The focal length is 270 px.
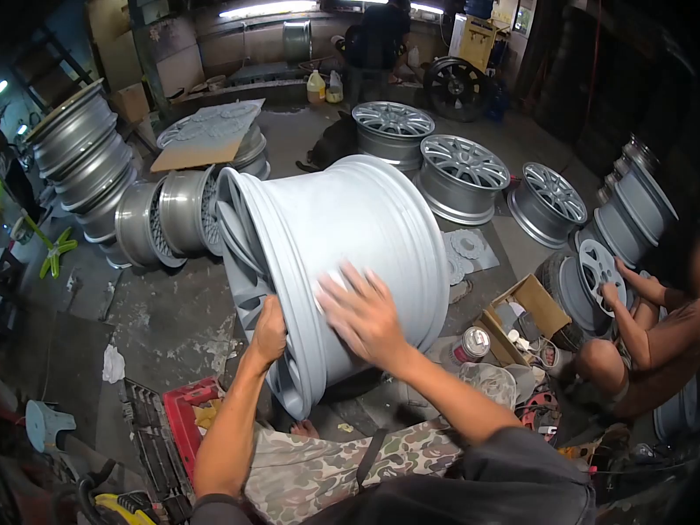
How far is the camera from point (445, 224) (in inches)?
48.22

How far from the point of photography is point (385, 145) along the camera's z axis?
1391 millimetres

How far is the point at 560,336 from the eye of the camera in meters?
0.849

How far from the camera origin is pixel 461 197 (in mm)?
1230

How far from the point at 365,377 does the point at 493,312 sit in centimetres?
49.2

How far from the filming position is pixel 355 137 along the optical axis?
5.157ft

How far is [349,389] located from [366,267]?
523mm

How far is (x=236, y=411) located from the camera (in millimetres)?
308

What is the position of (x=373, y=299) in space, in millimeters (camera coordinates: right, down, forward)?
(33, 52, 376)

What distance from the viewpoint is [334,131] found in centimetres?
161.6

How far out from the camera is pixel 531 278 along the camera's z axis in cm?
91.6

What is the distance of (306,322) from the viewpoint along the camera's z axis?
0.338 metres

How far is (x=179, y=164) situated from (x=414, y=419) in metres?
1.247

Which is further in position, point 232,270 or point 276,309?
point 232,270

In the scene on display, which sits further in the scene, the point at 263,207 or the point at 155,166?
the point at 155,166

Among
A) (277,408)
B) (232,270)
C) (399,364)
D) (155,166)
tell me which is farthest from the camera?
(155,166)

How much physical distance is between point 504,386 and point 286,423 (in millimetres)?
573

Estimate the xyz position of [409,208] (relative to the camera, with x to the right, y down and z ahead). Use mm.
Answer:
(106, -96, 467)

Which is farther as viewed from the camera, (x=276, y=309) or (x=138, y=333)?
(x=138, y=333)

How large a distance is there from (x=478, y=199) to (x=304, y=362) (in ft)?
4.228

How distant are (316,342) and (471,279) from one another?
0.936 metres

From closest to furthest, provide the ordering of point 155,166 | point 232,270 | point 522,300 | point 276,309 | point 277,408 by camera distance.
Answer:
point 276,309 → point 277,408 → point 232,270 → point 155,166 → point 522,300

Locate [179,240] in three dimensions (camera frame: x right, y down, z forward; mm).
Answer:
(-668, -95, 903)
